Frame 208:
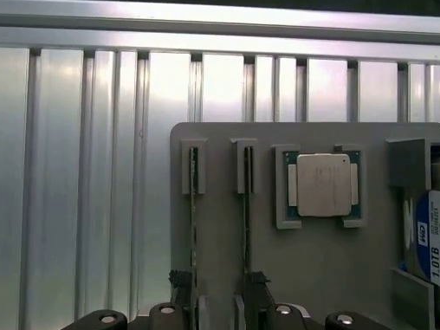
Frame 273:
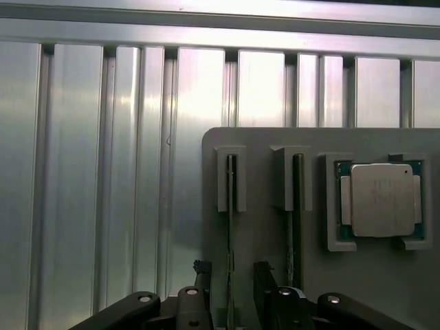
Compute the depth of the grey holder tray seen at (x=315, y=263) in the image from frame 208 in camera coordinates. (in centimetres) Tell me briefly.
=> Its depth is about 25.1 cm.
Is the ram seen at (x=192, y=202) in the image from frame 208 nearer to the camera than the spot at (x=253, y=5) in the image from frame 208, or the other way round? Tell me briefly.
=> The ram seen at (x=192, y=202) in the image from frame 208 sits closer.
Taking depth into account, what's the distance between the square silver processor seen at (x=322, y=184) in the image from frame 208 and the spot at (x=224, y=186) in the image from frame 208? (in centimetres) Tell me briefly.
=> Around 6.7 cm, point to point.
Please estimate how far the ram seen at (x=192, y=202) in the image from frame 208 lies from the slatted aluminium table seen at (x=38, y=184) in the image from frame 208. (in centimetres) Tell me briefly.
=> Straight line: 11.6 cm.
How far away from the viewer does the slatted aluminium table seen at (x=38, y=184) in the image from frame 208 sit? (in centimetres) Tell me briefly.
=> Looks like 24.1 cm.
